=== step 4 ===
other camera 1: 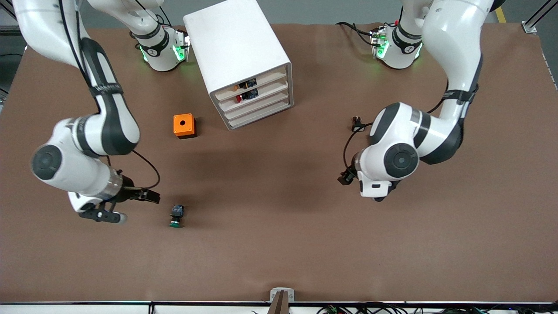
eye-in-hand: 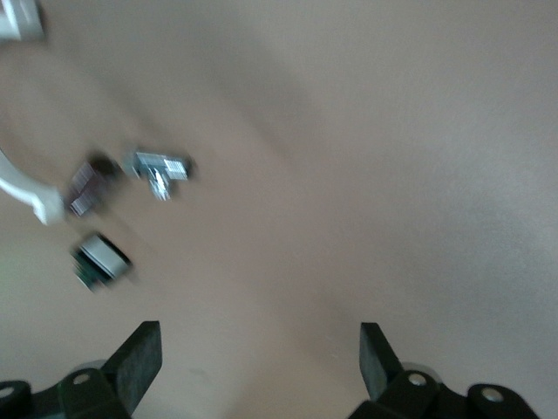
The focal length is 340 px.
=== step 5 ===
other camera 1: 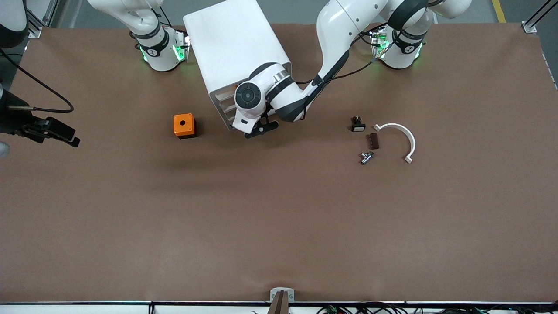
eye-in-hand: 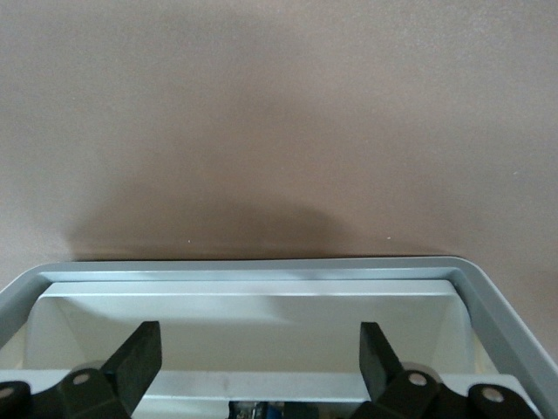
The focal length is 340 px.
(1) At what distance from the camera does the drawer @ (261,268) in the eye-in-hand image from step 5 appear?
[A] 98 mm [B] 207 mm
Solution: [B] 207 mm
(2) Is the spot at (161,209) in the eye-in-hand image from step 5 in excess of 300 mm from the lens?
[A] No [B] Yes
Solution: [A] No
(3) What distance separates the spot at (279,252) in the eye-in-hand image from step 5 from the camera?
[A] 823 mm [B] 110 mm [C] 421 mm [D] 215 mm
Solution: [D] 215 mm
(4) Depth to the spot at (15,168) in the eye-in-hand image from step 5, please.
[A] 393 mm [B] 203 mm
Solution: [B] 203 mm
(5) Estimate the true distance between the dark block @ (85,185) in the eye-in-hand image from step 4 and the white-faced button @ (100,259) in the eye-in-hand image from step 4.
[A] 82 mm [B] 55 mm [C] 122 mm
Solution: [A] 82 mm
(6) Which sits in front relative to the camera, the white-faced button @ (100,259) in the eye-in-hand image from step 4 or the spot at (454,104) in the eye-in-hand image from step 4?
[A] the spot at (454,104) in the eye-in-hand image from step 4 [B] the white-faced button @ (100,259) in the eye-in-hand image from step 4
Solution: [A] the spot at (454,104) in the eye-in-hand image from step 4
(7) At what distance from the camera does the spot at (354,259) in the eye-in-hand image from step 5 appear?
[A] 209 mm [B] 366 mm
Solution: [A] 209 mm
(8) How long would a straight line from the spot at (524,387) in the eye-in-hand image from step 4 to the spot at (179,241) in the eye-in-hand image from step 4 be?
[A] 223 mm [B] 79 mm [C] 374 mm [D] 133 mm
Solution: [C] 374 mm
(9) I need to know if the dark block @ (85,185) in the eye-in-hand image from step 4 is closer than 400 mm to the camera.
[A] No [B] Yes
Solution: [B] Yes
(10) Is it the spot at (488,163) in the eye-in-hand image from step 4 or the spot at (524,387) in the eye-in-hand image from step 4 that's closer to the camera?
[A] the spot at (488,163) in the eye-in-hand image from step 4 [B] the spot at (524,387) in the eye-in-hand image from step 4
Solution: [A] the spot at (488,163) in the eye-in-hand image from step 4
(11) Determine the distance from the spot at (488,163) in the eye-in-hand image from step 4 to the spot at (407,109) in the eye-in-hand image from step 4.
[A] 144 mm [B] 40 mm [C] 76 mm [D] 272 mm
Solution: [C] 76 mm
